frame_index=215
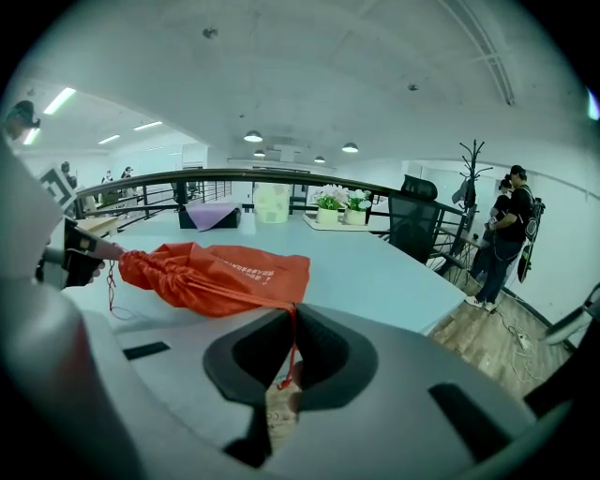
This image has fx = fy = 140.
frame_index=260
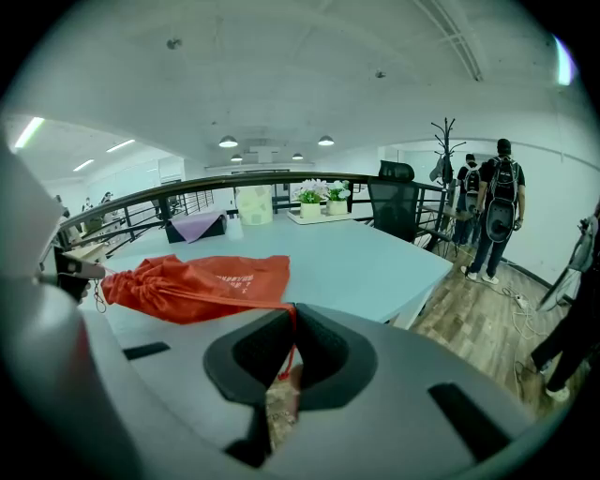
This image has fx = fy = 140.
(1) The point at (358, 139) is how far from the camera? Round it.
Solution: about 391 cm
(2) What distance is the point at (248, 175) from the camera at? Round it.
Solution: about 83 cm
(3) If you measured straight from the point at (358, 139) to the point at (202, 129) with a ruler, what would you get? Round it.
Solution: about 491 cm
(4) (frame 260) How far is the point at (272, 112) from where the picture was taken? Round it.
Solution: about 338 cm
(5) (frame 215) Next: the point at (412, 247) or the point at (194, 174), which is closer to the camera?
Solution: the point at (194, 174)
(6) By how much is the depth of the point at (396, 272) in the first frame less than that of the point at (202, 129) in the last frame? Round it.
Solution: 284 cm
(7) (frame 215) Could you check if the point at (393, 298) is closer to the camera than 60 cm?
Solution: yes
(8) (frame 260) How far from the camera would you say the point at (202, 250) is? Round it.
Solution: about 42 cm
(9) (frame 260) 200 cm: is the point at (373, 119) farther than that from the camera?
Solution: yes
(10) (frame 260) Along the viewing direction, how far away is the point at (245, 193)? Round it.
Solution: about 61 cm
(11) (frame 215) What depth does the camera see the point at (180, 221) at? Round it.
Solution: about 47 cm
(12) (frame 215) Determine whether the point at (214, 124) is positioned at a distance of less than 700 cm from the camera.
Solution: yes
